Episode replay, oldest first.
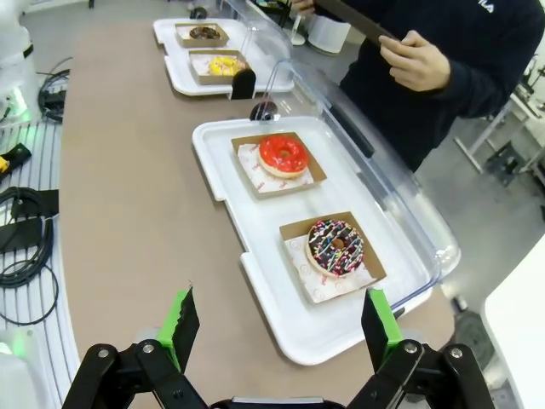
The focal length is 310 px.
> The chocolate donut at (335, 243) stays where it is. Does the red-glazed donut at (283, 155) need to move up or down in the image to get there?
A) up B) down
B
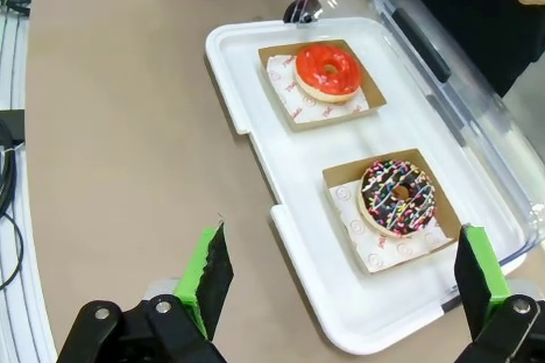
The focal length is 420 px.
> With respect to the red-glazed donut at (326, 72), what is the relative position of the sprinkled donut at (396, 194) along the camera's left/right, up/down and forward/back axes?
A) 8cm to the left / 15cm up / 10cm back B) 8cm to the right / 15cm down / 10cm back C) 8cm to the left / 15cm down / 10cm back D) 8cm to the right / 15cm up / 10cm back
B
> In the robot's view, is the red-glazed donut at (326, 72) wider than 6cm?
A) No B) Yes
B
